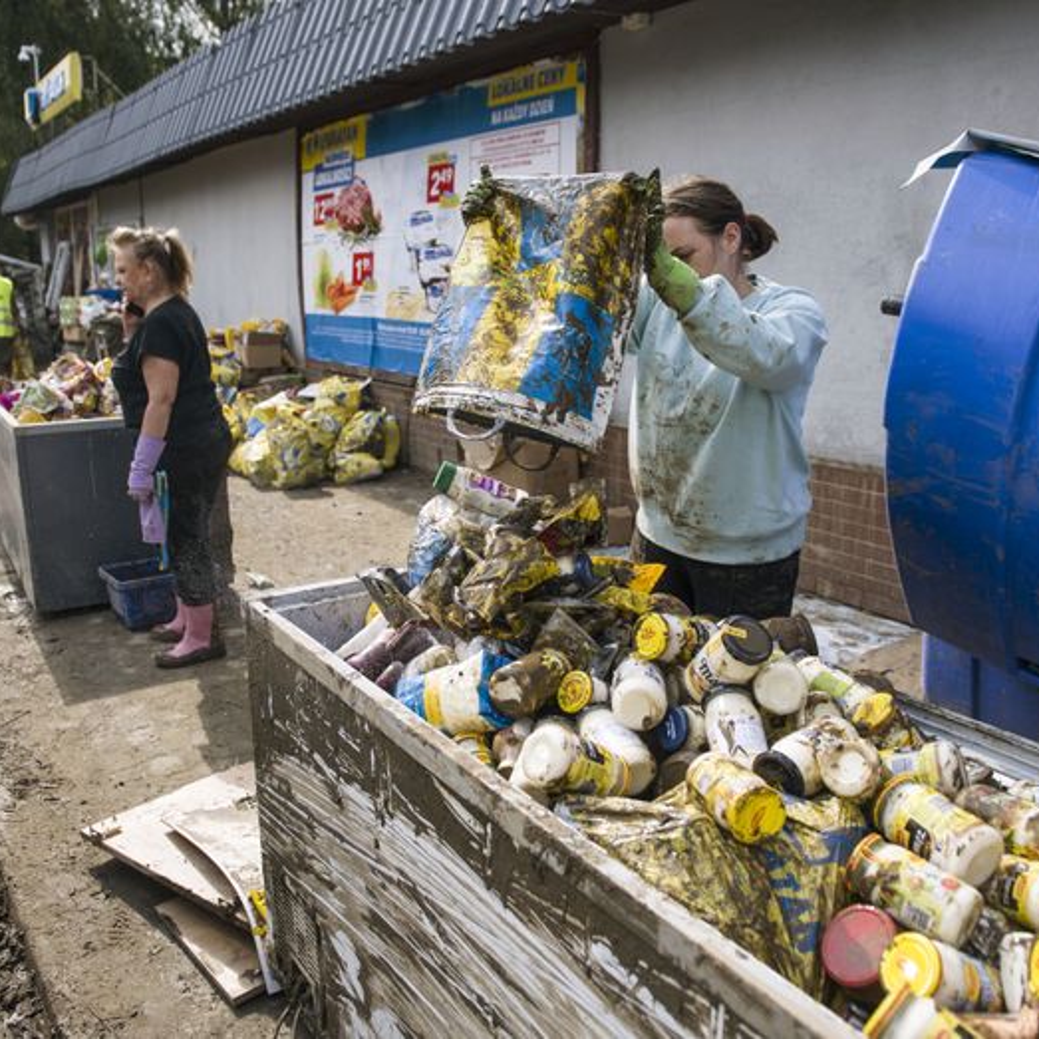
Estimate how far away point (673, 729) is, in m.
1.800
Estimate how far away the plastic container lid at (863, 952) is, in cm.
134.0
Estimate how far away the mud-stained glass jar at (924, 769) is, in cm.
163.4
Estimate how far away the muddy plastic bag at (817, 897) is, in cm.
143.5
